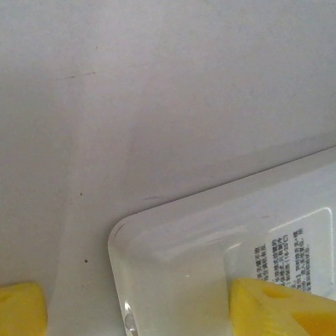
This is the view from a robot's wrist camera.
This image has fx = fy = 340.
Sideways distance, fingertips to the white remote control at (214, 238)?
Right: 2.0 centimetres.
